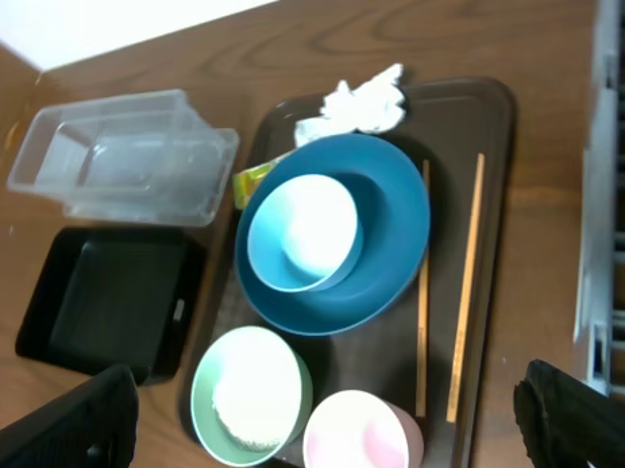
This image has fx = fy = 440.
The displacement from the fingertips to the tissue @ (x=365, y=109) in the end-effector frame is 1.8 inches right, 0.2 inches up and 16.2 inches forward.
Lining my fingers up with the black tray @ (x=456, y=126) takes a sideways move of 5.3 inches right.
The approach depth from the fingertips to the black tray @ (x=456, y=126) is about 14.8 inches.
